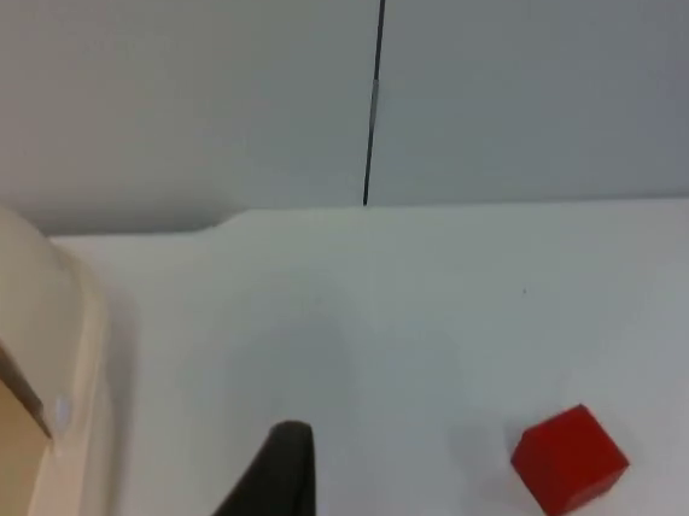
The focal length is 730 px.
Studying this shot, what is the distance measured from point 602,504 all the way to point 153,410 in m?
0.320

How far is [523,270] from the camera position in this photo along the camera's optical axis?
643 mm

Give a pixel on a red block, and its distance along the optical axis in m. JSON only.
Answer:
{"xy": [567, 461], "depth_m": 0.467}

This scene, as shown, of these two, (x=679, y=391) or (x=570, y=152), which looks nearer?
(x=679, y=391)

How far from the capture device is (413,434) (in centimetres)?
52.9

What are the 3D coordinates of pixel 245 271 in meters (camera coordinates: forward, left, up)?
(0.629, 0.085, -0.012)

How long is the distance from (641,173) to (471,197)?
0.510 ft

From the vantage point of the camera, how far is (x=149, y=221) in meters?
0.687

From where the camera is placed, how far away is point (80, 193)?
0.652 meters

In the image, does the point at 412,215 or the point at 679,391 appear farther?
the point at 412,215

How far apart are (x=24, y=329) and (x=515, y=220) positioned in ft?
1.525

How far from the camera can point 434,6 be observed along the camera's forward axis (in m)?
0.532

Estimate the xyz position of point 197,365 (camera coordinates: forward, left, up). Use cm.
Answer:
(56.1, 11.3, -8.3)

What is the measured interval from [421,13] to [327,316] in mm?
243

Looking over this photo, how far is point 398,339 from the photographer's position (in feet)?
1.924

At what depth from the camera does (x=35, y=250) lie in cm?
38.9

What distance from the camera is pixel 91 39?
1.748ft

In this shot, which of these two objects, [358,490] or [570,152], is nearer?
[358,490]
